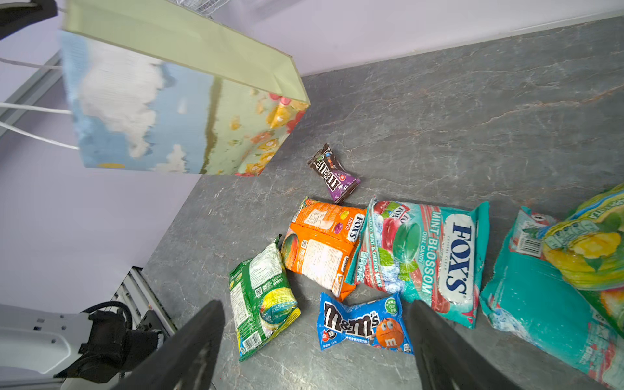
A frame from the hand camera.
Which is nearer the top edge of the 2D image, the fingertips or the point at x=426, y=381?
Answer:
The fingertips
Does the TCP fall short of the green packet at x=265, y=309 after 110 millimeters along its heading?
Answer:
Yes
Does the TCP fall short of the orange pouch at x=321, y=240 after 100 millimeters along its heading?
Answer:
Yes
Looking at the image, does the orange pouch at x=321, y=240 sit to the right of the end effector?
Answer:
Yes
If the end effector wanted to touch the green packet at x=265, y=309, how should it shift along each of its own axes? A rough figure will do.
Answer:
Left 8 centimeters / down 22 centimeters / forward 16 centimeters
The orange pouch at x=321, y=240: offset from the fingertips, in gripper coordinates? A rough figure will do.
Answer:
Right 1 centimeter / down 13 centimeters / forward 21 centimeters
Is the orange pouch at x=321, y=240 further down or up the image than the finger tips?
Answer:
Up
